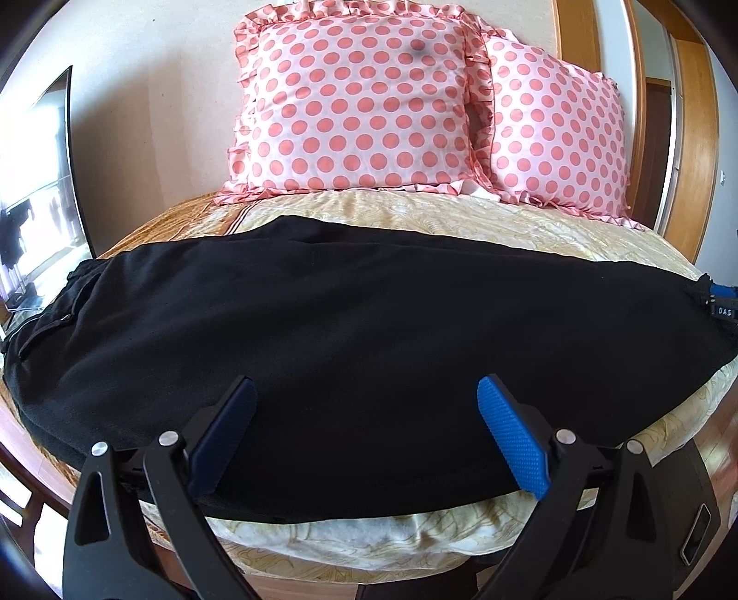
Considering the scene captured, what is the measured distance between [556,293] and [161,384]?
0.888 ft

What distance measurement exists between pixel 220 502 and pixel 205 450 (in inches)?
1.34

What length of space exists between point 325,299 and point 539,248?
25.6 cm

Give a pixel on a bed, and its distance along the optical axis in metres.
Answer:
(415, 217), 0.336 metres

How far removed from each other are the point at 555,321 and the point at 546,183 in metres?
0.420

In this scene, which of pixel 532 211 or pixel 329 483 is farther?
pixel 532 211

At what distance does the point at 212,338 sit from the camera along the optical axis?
5.65 inches

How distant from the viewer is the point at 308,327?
6.33 inches

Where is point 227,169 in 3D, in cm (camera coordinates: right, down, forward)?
(-32.8, -30.6, 54.9)

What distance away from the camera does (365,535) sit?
0.079 meters

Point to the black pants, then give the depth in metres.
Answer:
[323,333], 0.157 metres

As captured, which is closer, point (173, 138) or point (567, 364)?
point (567, 364)

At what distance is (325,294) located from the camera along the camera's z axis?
179mm

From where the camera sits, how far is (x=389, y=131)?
16.25 inches

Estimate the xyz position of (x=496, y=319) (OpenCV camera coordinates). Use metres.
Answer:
(0.081, 0.011, 0.166)

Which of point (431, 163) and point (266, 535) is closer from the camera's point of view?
point (266, 535)

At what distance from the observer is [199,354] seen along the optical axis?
134 millimetres

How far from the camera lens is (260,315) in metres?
0.161

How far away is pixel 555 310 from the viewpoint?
6.85 inches
